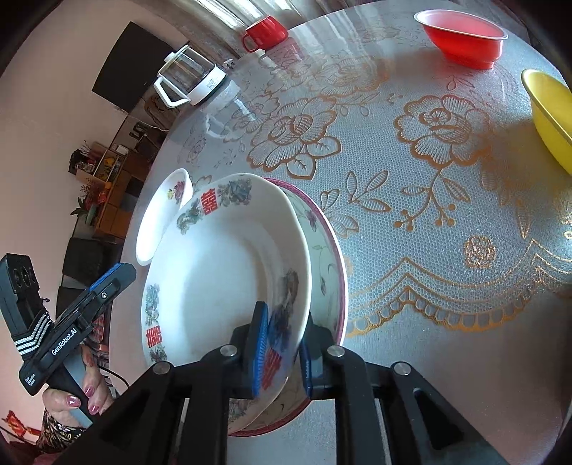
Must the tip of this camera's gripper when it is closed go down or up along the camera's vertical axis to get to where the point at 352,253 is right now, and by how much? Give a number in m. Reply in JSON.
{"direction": "up", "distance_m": 0.034}

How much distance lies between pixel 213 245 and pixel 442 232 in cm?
18.0

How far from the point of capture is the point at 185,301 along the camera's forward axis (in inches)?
7.48

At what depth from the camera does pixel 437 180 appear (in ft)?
0.368

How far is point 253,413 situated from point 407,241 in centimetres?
12.9

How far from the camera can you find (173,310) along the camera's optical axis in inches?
7.40

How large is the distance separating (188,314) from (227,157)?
200mm

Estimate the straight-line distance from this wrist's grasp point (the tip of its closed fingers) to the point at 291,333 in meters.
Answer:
0.035

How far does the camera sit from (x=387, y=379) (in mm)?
63

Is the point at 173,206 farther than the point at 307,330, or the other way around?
the point at 173,206

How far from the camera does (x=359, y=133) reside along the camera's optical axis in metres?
0.160

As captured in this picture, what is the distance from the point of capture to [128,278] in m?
0.163

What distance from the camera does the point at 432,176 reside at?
11.5cm

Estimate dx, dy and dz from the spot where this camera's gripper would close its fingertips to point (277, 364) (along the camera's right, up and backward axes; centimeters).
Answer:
(-0.3, -1.9, 3.3)

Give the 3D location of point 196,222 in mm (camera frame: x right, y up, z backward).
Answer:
(-79, 26, -196)

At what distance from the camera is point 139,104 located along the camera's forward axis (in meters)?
1.570

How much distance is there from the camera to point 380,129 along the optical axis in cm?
14.9

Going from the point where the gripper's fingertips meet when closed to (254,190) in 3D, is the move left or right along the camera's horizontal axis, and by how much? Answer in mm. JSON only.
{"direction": "left", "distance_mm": 20}

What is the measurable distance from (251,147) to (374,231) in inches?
7.24

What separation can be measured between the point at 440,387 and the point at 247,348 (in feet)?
0.346

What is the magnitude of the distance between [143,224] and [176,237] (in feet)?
0.575

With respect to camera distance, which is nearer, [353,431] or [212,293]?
[353,431]

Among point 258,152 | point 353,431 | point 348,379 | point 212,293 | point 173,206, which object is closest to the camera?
point 353,431

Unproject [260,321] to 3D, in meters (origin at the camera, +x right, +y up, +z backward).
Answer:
(-0.009, -0.033, -0.097)

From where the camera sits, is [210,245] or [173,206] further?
[173,206]

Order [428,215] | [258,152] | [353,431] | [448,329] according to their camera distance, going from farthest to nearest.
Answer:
1. [258,152]
2. [428,215]
3. [448,329]
4. [353,431]

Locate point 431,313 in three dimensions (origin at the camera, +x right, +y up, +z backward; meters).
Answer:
(0.082, -0.035, -0.096)
